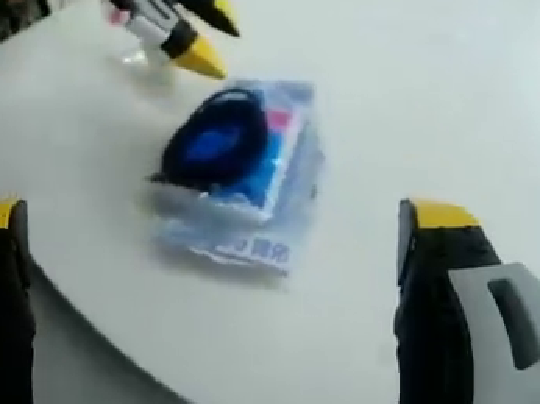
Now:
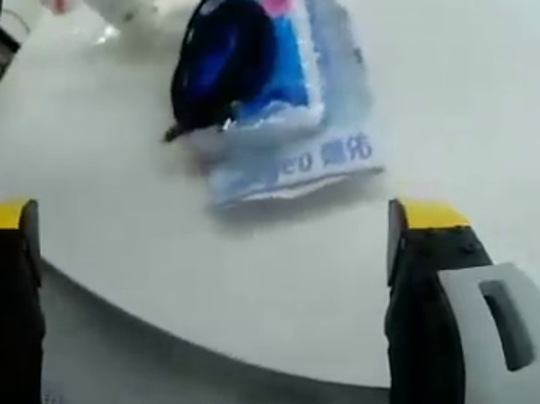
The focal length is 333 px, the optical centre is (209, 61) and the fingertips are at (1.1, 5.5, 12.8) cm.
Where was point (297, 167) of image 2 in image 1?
[233, 245]
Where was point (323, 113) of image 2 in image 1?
[269, 219]
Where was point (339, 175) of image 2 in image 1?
[257, 263]
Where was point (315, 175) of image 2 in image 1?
[242, 256]
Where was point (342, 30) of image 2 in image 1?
[313, 167]
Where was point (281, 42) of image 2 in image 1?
[266, 155]
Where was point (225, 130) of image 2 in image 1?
[199, 197]
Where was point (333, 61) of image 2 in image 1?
[294, 186]
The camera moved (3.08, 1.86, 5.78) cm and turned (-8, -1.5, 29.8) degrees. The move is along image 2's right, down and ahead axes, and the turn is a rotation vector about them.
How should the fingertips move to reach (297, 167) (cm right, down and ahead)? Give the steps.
Match in image 1: (233, 245)
Lens distortion: too large to triangulate
Depth ≈ 16.8 cm
Right of the camera ≈ 4.7 cm
Down from the camera ≈ 5.7 cm
From the fingertips = (right, down, depth) − fingertips = (4.7, 5.7, 16.8) − (1.1, 5.5, 12.8) = (3.6, 0.2, 4.0) cm
Would closing now pinch that exact spot? no
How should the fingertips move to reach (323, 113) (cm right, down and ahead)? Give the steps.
Match in image 1: (269, 219)
Lens distortion: too large to triangulate
Depth ≈ 18.3 cm
Right of the camera ≈ 6.6 cm
Down from the camera ≈ 3.0 cm
From the fingertips = (right, down, depth) − fingertips = (6.6, 3.0, 18.3) − (1.1, 5.5, 12.8) = (5.5, -2.5, 5.5) cm
Would closing now pinch that exact spot? no
